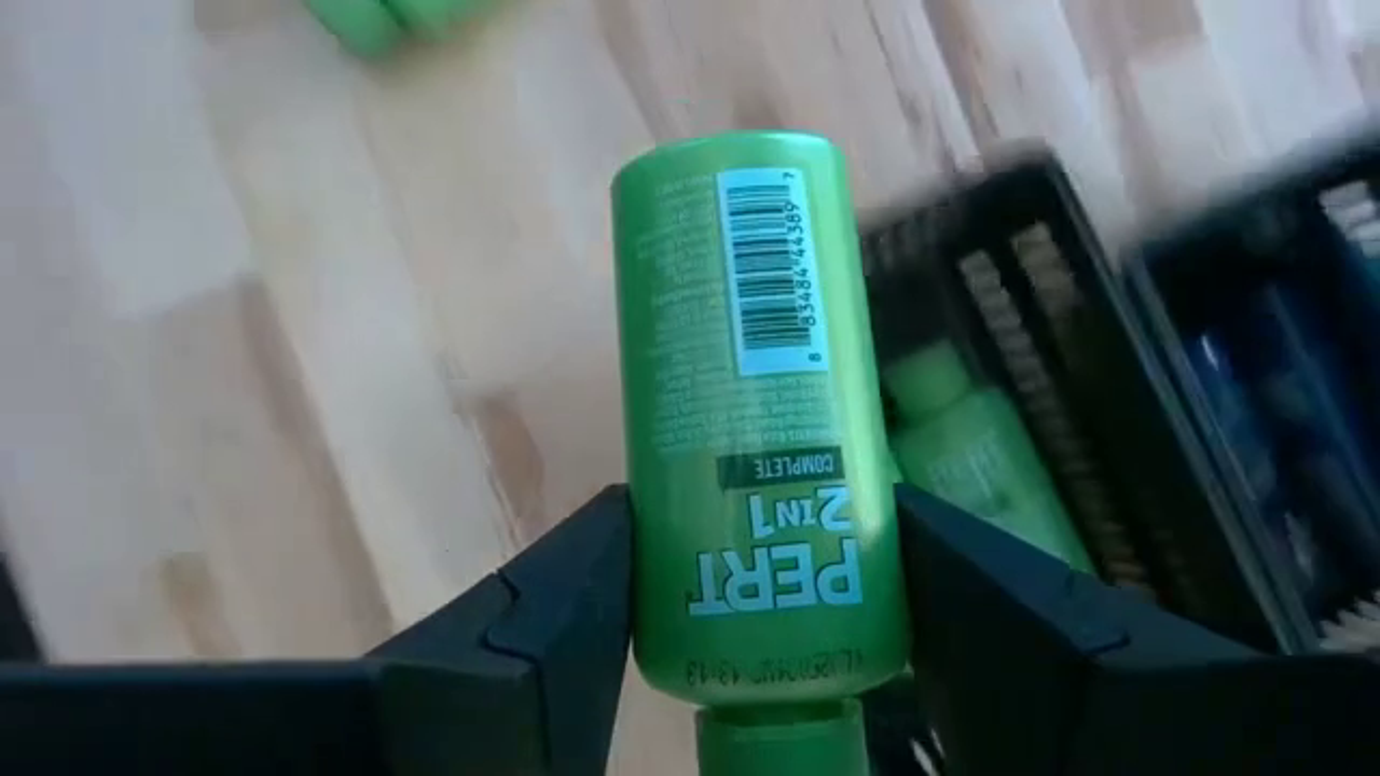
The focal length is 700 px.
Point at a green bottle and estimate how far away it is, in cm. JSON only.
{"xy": [768, 593], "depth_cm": 8.3}
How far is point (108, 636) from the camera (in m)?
0.202
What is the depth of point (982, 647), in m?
0.074
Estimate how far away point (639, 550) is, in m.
0.091
